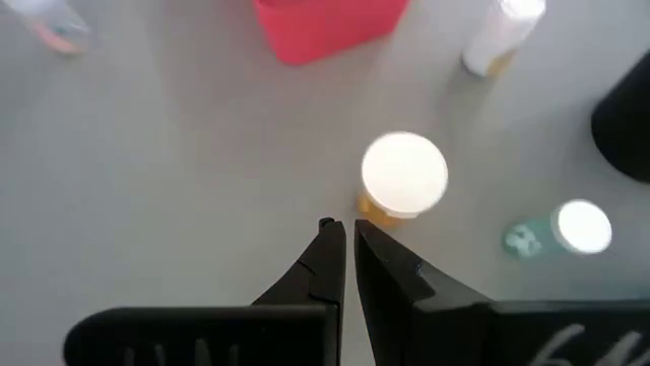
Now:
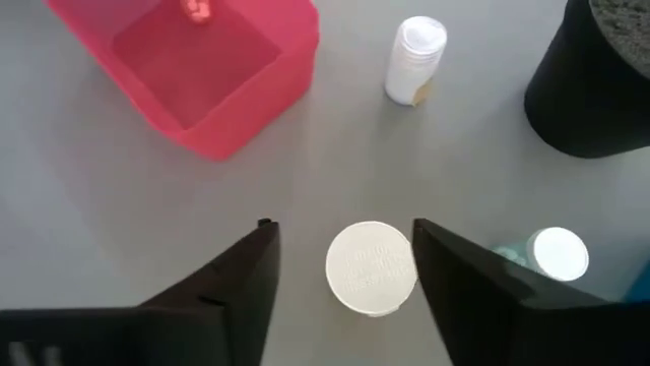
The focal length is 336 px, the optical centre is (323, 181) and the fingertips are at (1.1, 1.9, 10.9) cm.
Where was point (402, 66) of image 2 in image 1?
[492, 29]
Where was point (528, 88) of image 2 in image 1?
[601, 103]
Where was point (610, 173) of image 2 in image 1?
out of view
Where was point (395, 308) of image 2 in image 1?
[416, 213]
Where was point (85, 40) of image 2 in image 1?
out of view
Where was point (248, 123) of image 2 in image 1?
[329, 37]
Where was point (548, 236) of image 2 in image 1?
[575, 209]
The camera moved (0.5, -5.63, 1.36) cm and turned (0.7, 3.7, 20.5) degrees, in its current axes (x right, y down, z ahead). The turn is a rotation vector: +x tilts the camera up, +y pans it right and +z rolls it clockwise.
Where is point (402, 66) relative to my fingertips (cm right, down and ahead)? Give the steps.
Same point in image 1: (492, 29)
Lens distortion: small
Without the rotation = (492, 29) rotated by (-0.7, -3.7, -20.5) degrees = (405, -7)
Parallax in y = -7 - 66 = -73 px
Pixels from centre = -7 - 181 = -188 px
Depth = (focal length × move down - pixels from centre × move ahead) / parallax = (336 × (-5.63) - (-188) × 1.36) / (-73) = (-1891.68 - (-255.68)) / (-73) = -1636 / (-73) = 22.4 cm
Right of the camera = (x - centre x) × depth / focal length = (402 - 323) × 22.4 / 336 = 5.3 cm
Down from the camera = (y - centre y) × depth / focal length = (66 - 181) × 22.4 / 336 = -7.7 cm
From the fingertips = (right, down, depth) - fingertips = (5.3, -7.7, 22.4) - (1.1, 1.9, 10.9) = (4.2, -9.6, 11.5) cm
Would closing now pinch that exact spot? no
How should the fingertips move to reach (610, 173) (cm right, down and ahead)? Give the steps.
Same point in image 1: out of view, so can't triangulate
Estimated depth ≈ 23.7 cm
Right of the camera ≈ 20.6 cm
Down from the camera ≈ -0.6 cm
From the fingertips = (right, down, depth) - fingertips = (20.6, -0.6, 23.7) - (1.1, 1.9, 10.9) = (19.5, -2.5, 12.8) cm
Would closing now pinch that exact spot? no
